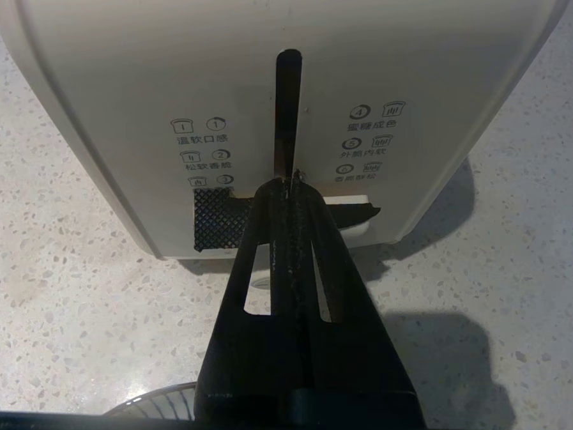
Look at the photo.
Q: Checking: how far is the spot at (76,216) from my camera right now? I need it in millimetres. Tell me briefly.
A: 225 mm, roughly.
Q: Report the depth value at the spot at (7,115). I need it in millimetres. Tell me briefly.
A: Somewhere near 246 mm.
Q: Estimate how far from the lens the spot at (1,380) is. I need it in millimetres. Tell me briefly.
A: 192 mm, roughly.
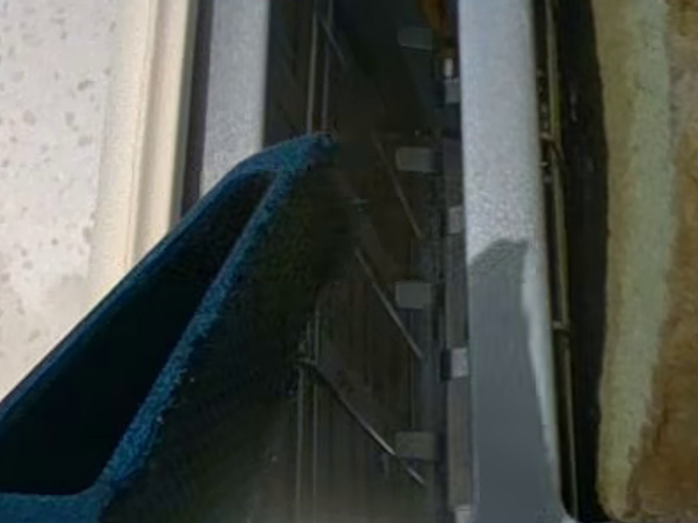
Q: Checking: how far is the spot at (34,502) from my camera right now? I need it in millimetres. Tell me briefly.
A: 83 mm, roughly.
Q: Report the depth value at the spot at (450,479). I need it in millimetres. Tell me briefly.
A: Somewhere near 156 mm.
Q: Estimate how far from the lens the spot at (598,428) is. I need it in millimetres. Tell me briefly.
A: 155 mm, roughly.
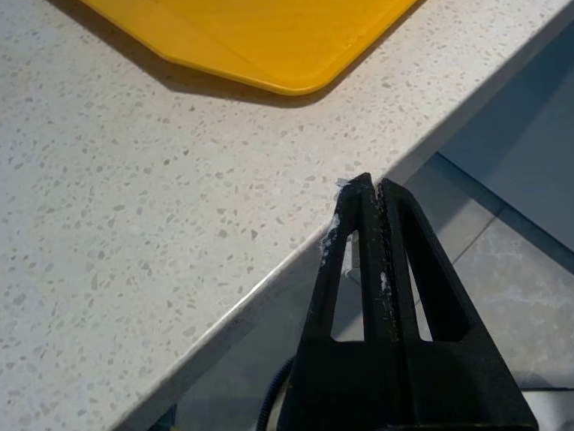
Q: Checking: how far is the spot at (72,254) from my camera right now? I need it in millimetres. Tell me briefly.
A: 250 mm, roughly.
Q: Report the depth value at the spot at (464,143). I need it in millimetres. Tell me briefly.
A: Somewhere near 1078 mm.
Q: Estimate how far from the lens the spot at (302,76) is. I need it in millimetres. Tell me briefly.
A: 282 mm, roughly.
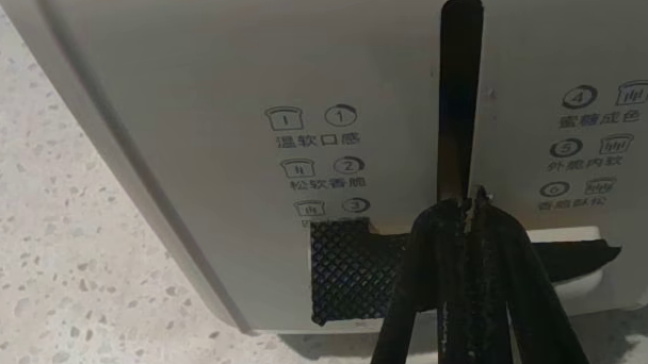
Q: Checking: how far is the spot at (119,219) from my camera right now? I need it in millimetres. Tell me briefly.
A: 251 mm, roughly.
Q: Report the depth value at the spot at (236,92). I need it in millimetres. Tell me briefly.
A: Somewhere near 96 mm.
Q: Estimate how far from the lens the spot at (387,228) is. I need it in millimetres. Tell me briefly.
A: 124 mm, roughly.
